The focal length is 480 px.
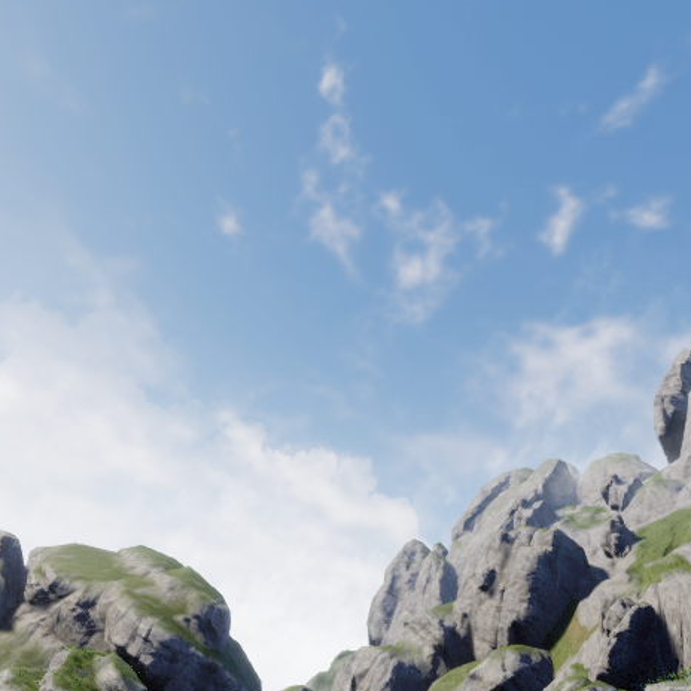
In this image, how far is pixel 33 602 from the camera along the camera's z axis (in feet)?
191

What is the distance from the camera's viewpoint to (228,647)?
2474 inches

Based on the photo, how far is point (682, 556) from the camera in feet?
214

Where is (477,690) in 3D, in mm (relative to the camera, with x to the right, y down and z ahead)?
(15669, 41772, 60609)

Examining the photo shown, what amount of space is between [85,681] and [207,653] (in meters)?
26.7

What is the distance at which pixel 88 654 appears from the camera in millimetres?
34688

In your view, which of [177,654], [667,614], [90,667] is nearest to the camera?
[90,667]

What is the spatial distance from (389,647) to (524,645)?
18.8 metres

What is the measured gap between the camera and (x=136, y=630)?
52217 millimetres

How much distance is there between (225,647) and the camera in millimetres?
61055

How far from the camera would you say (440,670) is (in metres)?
70.0

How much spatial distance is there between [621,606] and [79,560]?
70.5 meters

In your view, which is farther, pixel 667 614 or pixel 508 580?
pixel 508 580

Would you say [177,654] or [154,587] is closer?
[177,654]

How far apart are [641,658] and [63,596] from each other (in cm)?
6717

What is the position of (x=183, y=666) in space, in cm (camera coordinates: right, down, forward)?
(-1761, 3420, 5134)

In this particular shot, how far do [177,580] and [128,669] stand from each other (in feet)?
101

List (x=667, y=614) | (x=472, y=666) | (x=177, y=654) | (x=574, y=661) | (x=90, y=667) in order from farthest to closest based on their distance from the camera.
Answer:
(x=472, y=666)
(x=574, y=661)
(x=667, y=614)
(x=177, y=654)
(x=90, y=667)

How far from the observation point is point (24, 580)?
6434 cm

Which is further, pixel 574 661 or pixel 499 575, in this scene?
pixel 499 575

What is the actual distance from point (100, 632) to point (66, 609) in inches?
220

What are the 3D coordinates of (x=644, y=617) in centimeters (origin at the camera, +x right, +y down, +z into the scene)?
(3276, 2993, 5600)

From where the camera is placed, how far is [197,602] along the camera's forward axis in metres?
59.7
